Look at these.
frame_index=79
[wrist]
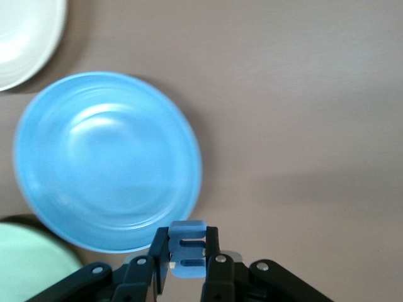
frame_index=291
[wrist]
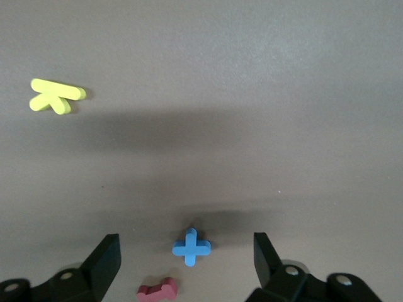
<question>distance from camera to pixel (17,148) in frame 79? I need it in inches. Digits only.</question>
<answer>10.2</answer>
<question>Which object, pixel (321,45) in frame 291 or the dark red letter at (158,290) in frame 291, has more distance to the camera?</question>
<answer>dark red letter at (158,290) in frame 291</answer>
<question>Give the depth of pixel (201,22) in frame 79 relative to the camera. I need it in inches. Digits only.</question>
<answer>9.6</answer>
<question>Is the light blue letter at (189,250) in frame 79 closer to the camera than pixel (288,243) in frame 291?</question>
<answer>Yes</answer>
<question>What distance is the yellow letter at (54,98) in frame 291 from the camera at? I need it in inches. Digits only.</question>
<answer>6.5</answer>
